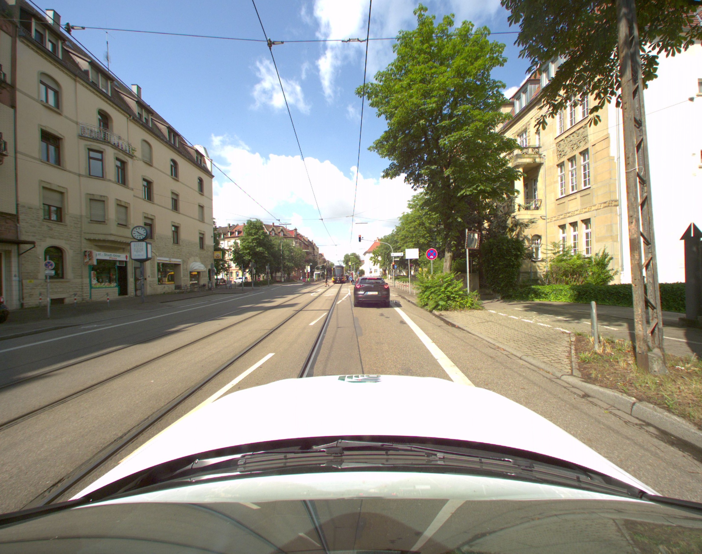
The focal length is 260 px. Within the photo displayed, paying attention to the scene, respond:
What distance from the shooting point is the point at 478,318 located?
899 centimetres

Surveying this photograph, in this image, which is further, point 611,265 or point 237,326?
point 611,265

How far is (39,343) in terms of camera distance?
23.2 ft

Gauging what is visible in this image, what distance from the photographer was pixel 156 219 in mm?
24919

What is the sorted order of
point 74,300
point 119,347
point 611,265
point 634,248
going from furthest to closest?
1. point 74,300
2. point 611,265
3. point 119,347
4. point 634,248

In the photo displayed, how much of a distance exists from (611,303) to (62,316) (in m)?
24.9

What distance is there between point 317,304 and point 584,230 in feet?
64.1

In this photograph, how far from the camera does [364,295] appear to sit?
12505 millimetres

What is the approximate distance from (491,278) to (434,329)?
8.17m

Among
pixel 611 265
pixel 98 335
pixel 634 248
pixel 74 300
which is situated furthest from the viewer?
pixel 74 300

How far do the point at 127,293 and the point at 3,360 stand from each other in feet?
63.5

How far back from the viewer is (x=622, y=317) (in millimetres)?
7814

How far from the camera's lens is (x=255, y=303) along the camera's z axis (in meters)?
16.1

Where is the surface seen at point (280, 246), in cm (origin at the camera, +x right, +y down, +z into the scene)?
(-2082, -796, 7231)

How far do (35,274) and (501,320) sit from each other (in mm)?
23950

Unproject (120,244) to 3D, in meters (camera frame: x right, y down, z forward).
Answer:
(-17.84, -2.31, 19.94)

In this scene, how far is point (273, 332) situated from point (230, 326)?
207 centimetres

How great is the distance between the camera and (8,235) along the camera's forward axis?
45.4 ft

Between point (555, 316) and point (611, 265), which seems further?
point (611, 265)

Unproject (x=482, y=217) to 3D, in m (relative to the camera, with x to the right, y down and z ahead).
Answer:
(7.75, -3.51, 16.12)

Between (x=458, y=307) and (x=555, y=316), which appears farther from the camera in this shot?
(x=458, y=307)

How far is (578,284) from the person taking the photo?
15.0 m

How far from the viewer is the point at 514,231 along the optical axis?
18.9 metres
